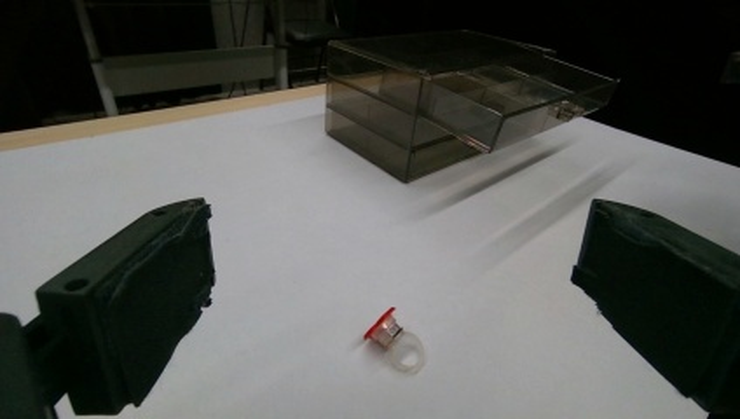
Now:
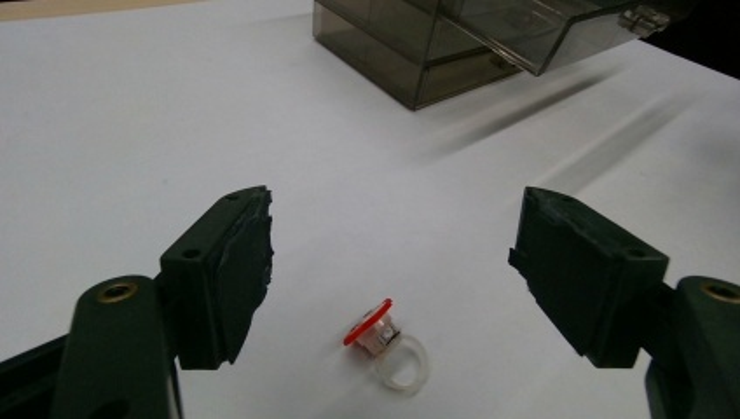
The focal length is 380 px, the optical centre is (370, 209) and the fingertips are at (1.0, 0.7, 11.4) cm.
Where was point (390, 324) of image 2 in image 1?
[395, 323]
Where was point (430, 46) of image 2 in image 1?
[414, 135]
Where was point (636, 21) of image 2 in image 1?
[559, 112]
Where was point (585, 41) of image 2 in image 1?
[522, 128]
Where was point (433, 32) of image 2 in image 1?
[415, 126]
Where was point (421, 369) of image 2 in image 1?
[420, 356]
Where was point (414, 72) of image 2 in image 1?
[404, 155]
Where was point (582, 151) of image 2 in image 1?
[539, 206]
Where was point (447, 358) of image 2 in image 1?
[439, 349]
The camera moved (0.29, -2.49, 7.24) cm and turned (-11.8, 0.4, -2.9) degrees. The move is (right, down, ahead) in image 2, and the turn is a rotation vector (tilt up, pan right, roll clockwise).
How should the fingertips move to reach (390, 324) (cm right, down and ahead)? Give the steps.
Match in image 1: (395, 323)
Lens distortion: small
With the camera's turn undone = (395, 323) rotated by (11.8, -0.4, 2.9) degrees = (388, 243)
Shift in y = 243 - 324 = -81 px
Pixels from centre = 243 - 209 = 34 px
Depth = (focal length * move down - pixels from centre * move ahead) / shift = (380 * (-2.49) - 34 * 7.24) / (-81) = (-946.2 - 246.16) / (-81) = -1192.36 / (-81) = 14.7 cm
Right of the camera = (x - centre x) * depth / focal length = (390 - 370) * 14.7 / 380 = 0.8 cm
Down from the camera = (y - centre y) * depth / focal length = (324 - 209) * 14.7 / 380 = 4.4 cm
Offset = (right, down, depth) - fingertips = (0.8, 4.4, 14.7) - (1.0, 0.7, 11.4) = (-0.2, 3.7, 3.3) cm
Between the fingers? no
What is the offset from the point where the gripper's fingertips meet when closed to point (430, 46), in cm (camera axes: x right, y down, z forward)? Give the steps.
Match in image 1: (414, 135)
Lens distortion: small
With the camera's turn undone = (414, 135) rotated by (11.8, -0.4, 2.9) degrees = (420, 52)
Shift in x = 420 - 430 = -10 px
Pixels from centre = 420 - 370 = 50 px
Depth = (focal length * move right - pixels from centre * move ahead) / shift = (380 * 0.29 - 50 * 7.24) / (-10) = (110.2 - 362) / (-10) = -251.8 / (-10) = 25.2 cm
Right of the camera = (x - centre x) * depth / focal length = (430 - 370) * 25.2 / 380 = 4.0 cm
Down from the camera = (y - centre y) * depth / focal length = (46 - 209) * 25.2 / 380 = -10.8 cm
Offset = (right, down, depth) - fingertips = (4.0, -10.8, 25.2) - (1.0, 0.7, 11.4) = (3.0, -11.5, 13.8) cm
Between the fingers? no
